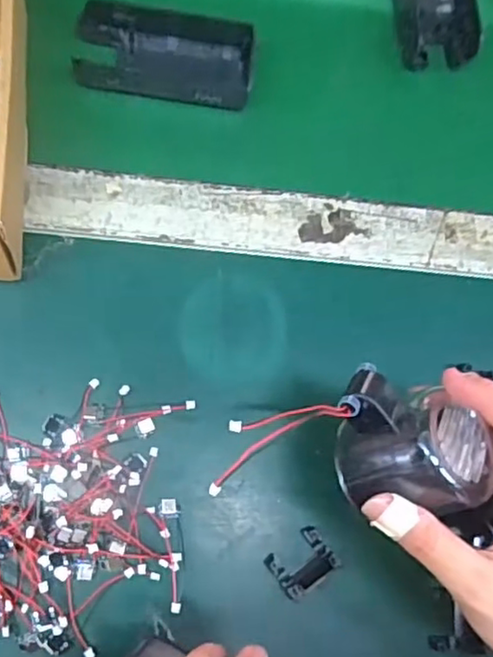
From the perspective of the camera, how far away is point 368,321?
40.4 cm

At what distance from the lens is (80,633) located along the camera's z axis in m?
0.325

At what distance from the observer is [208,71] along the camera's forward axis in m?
0.430

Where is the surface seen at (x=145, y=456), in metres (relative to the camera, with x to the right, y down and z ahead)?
(-0.058, 0.073, 0.354)

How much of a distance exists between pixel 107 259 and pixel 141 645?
22.3 centimetres

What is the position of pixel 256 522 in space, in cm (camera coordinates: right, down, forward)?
(0.6, 11.3, 36.1)

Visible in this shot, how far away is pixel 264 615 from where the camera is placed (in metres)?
0.347

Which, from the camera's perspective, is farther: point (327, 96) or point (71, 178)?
point (327, 96)

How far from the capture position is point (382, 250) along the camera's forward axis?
0.413m

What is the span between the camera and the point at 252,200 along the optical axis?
1.332 ft

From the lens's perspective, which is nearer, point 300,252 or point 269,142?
point 300,252

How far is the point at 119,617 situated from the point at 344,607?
129 millimetres

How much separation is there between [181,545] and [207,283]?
155mm

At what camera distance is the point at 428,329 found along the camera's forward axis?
1.341 ft

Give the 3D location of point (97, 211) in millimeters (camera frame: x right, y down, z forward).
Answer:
(-89, -69, 385)

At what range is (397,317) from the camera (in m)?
0.407

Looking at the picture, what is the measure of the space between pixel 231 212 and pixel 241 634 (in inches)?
9.81

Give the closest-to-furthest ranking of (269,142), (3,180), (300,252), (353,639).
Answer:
(3,180) → (353,639) → (300,252) → (269,142)

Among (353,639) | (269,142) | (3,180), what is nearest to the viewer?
(3,180)

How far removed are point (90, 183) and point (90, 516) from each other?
0.197m

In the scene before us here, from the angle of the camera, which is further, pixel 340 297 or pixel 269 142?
pixel 269 142

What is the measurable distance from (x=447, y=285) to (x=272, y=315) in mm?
113

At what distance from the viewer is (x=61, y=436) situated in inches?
13.68
